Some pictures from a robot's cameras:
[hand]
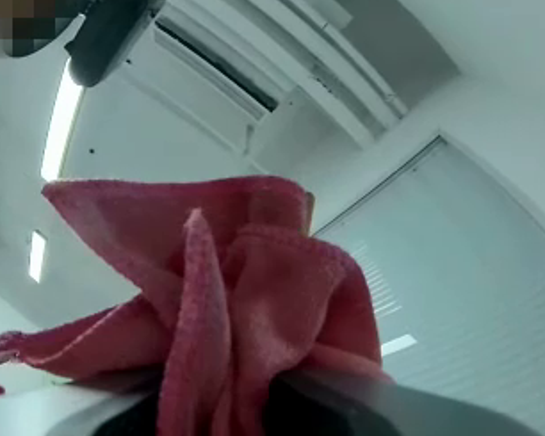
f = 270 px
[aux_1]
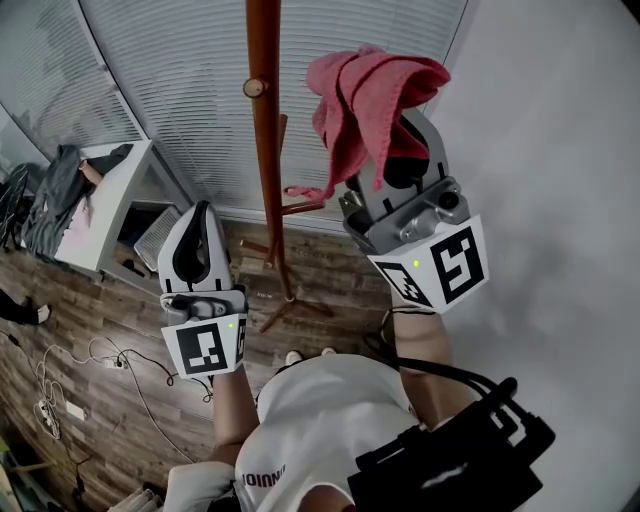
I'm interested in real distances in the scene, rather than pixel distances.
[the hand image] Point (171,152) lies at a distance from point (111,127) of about 2.0 feet.
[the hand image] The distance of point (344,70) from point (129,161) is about 6.2 feet.
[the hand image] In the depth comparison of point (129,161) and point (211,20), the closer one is point (211,20).
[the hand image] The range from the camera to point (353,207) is 3.5 feet.
